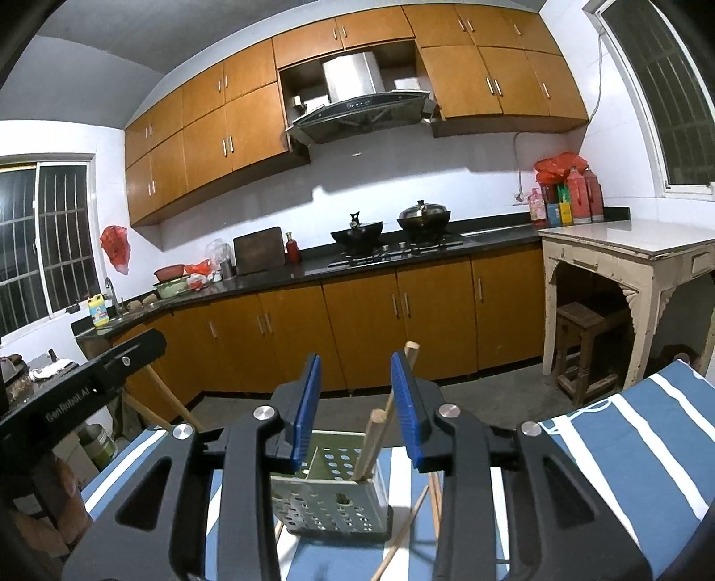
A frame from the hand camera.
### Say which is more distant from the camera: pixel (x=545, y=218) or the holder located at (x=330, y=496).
I think pixel (x=545, y=218).

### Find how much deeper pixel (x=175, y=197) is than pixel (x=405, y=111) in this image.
Looks like 22 cm.

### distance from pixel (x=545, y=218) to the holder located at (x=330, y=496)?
Straight line: 202 cm.

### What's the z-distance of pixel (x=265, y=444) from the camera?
It's roughly 7 cm from the lens.

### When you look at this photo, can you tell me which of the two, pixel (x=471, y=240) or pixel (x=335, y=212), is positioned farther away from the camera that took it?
pixel (x=335, y=212)

